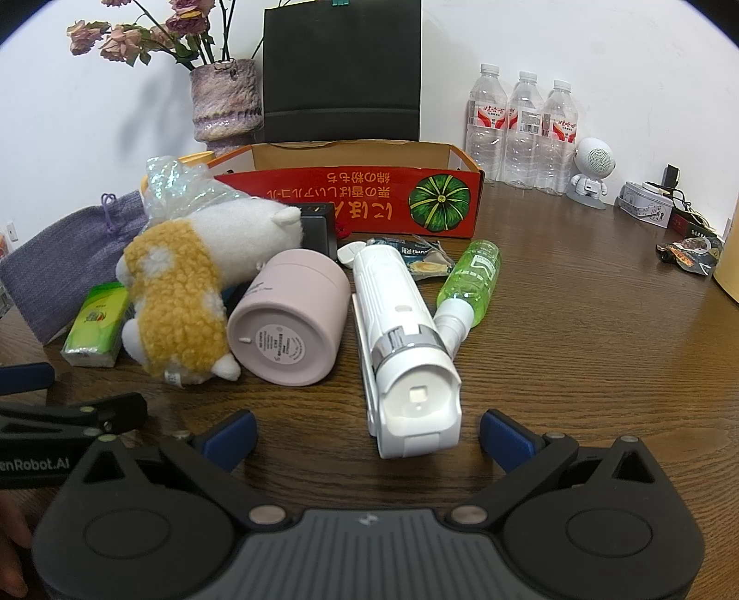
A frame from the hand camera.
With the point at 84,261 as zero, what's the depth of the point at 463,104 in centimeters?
29.9 centimetres
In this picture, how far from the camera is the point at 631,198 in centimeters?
49.3 centimetres
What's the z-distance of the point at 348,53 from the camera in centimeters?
38.2 centimetres
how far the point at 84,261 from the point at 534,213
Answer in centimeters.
51.9 centimetres
